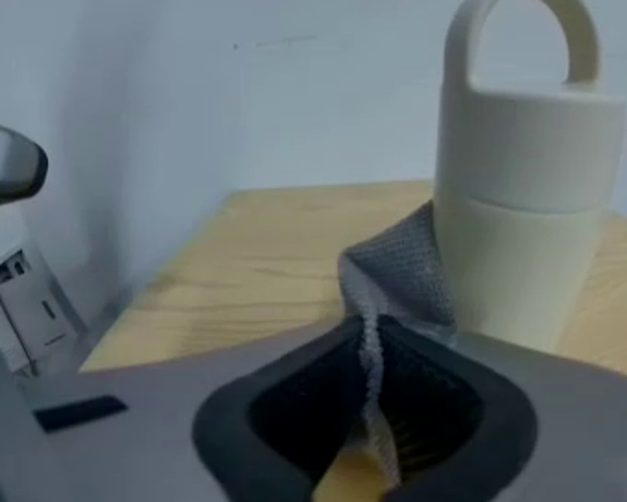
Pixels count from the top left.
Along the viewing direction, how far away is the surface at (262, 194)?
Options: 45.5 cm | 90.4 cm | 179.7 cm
45.5 cm
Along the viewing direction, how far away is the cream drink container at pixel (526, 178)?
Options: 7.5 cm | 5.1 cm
5.1 cm
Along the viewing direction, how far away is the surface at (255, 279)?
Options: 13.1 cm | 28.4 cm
28.4 cm
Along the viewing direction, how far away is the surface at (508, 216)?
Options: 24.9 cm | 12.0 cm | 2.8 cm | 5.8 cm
5.8 cm
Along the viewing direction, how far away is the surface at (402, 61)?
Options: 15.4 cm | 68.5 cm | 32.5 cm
32.5 cm
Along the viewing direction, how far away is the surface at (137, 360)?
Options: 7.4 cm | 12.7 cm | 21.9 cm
21.9 cm
